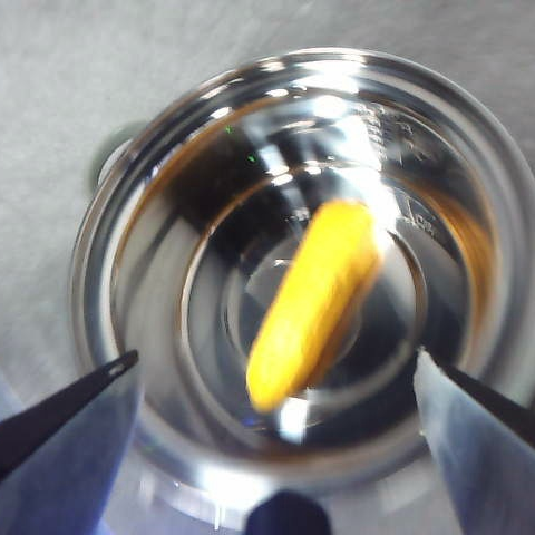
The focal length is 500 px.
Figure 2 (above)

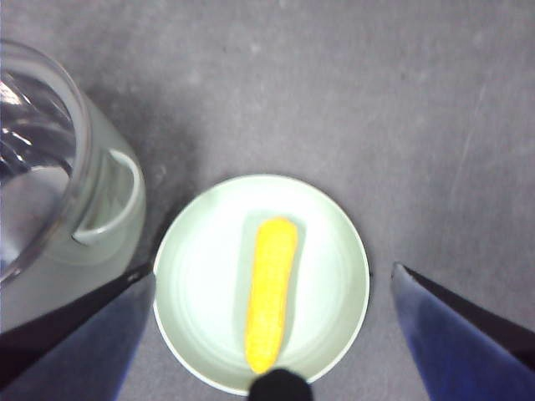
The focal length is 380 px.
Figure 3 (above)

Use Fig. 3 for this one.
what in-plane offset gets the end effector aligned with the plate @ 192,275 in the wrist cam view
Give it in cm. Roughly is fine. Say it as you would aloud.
eight centimetres to the left, thirteen centimetres down

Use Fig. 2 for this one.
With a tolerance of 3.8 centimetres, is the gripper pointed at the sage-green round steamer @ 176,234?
no

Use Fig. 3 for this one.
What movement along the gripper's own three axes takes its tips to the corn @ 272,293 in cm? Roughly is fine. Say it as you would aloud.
zero centimetres to the left, twelve centimetres down, sixteen centimetres forward

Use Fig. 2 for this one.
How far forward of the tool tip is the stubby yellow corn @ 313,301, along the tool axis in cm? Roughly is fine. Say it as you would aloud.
fourteen centimetres

